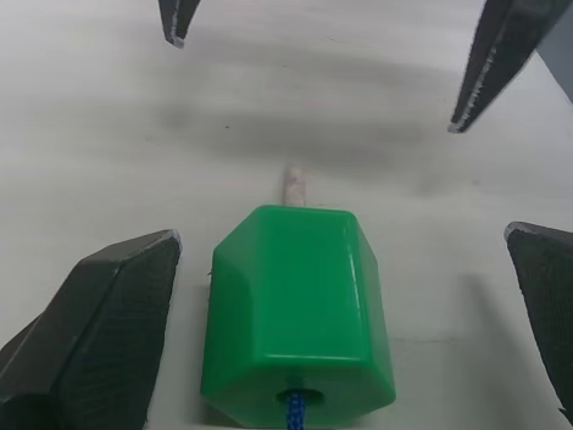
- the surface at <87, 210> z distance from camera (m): 0.110
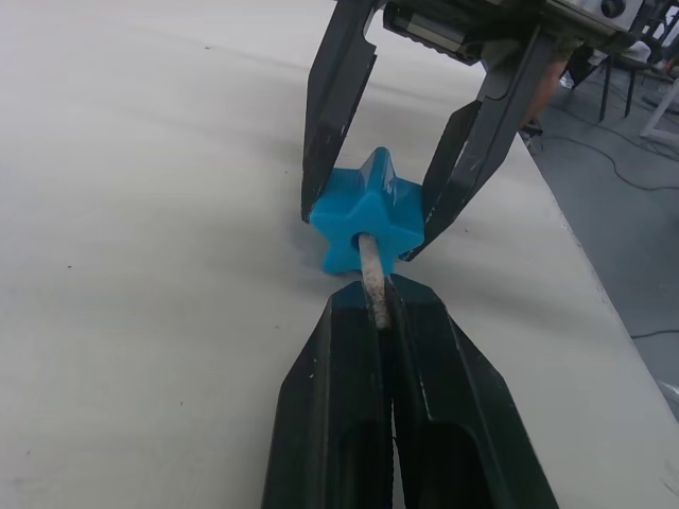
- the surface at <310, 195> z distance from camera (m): 0.116
